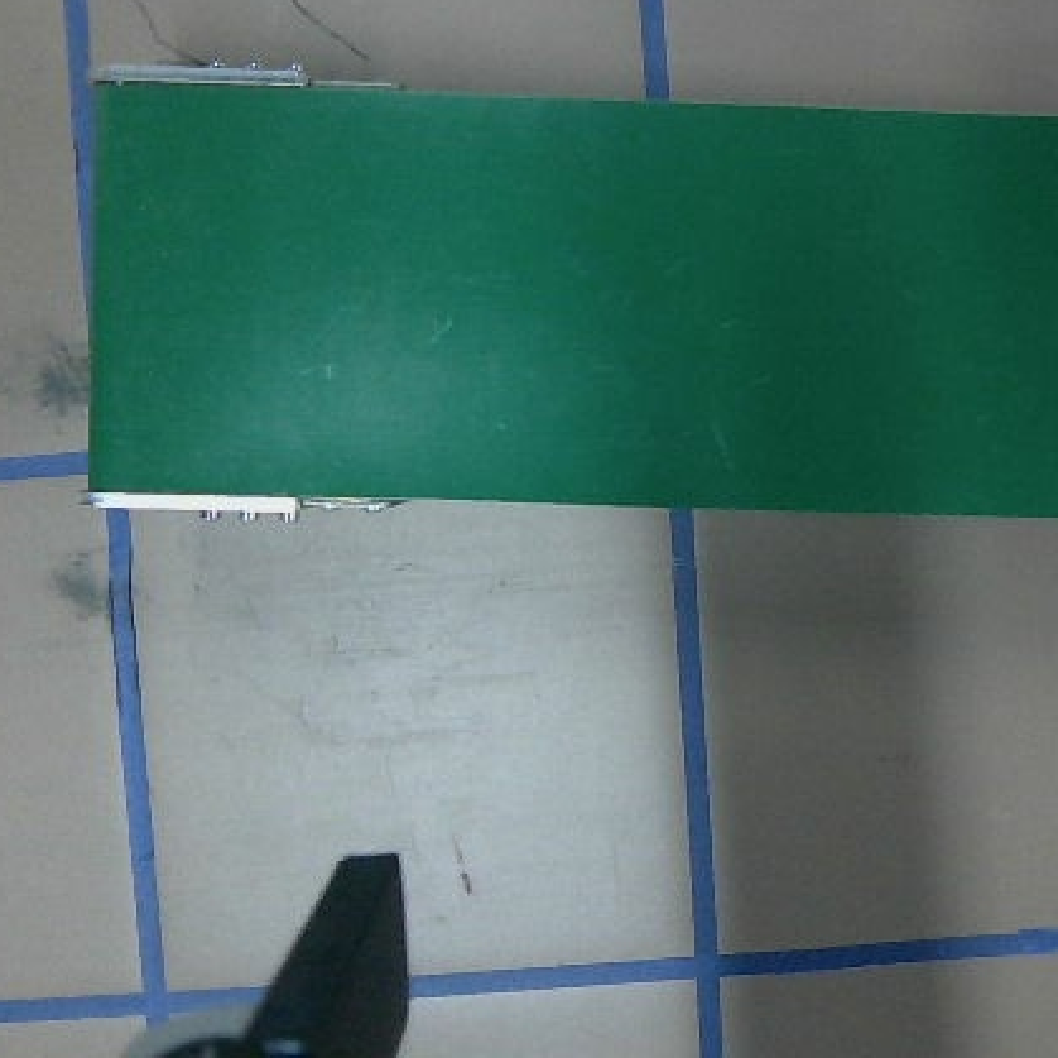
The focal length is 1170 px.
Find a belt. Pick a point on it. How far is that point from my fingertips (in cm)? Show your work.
Where the fingertips would meet: at (751, 875), depth ≈ 16.0 cm
Belt: at (733, 304), depth ≈ 43.4 cm
Ahead = object depth - fingertip depth = 43.4 - 16.0 = 27.4 cm
Right of the fingertips ≈ 1.4 cm
Down from the fingertips ≈ -11.3 cm
Distance = √(ahead² + right² + down²) = √(27.4² + 1.4² + (-11.3)²) = 29.7 cm
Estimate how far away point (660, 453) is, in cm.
43.3
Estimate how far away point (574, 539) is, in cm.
50.4
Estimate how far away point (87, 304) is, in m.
0.496
